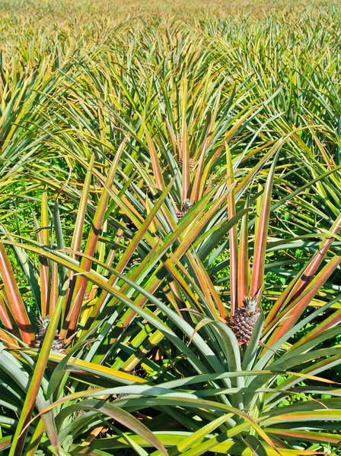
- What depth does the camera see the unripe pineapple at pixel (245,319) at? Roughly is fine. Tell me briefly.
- About 1.9 m.
